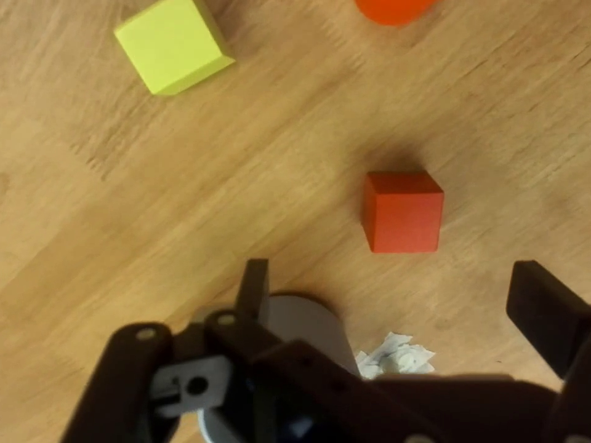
distance the red block at <407, 221> to the spot at <577, 135> (cm): 10
distance camera to the pot at <308, 326> (cm): 23
depth reading for the spot at <46, 77> (cm): 21
proximity winner the spot at <428, 304> vs the spot at <379, 221>: spot at <379, 221>
nearer to lens (the spot at <74, 389> / the red block at <407, 221>): red block at <407, 221>
depth to the spot at <577, 135> (cm): 23
